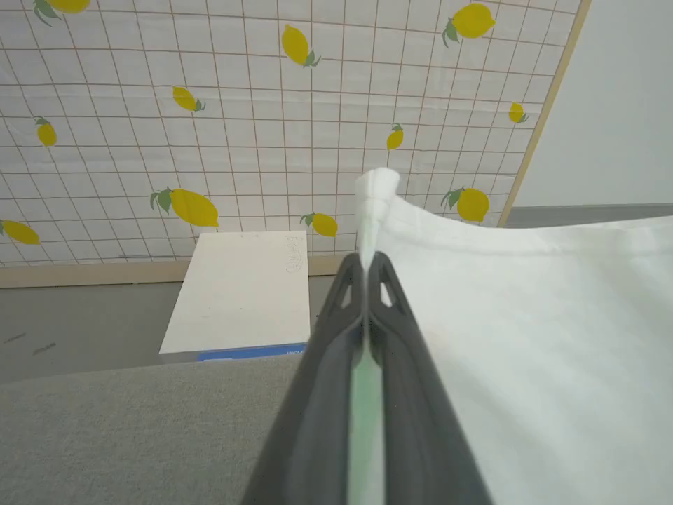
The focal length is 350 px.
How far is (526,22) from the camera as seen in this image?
52.5 cm

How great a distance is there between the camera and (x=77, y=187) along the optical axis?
63.1 centimetres

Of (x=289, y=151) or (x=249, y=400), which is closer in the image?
(x=249, y=400)

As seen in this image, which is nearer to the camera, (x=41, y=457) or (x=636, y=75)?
(x=41, y=457)

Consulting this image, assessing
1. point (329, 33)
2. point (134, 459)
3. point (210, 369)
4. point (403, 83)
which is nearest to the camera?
point (134, 459)

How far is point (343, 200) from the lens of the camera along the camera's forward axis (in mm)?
710

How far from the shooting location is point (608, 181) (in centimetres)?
97.0

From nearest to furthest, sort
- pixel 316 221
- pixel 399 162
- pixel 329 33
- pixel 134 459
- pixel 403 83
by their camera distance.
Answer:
pixel 134 459 → pixel 329 33 → pixel 403 83 → pixel 399 162 → pixel 316 221

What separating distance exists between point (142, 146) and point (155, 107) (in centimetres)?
7.6

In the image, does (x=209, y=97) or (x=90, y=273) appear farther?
(x=90, y=273)

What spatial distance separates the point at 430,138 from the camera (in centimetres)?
64.0

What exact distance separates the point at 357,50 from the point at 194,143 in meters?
0.316

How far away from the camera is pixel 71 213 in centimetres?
66.3

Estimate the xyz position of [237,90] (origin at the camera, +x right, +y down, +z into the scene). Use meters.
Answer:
(-0.160, -0.261, 0.554)

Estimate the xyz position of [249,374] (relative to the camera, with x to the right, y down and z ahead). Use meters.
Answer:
(-0.067, 0.094, 0.274)

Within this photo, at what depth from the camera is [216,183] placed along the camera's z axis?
656mm

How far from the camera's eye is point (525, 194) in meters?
0.966

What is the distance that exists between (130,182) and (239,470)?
58.5cm

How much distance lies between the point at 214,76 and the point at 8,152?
37.4 centimetres

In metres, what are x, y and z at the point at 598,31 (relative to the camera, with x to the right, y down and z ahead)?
(0.585, -0.495, 0.699)

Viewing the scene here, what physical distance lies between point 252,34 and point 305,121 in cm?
15.1

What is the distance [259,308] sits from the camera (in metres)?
0.587

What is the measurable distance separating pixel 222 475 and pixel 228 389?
0.060 metres
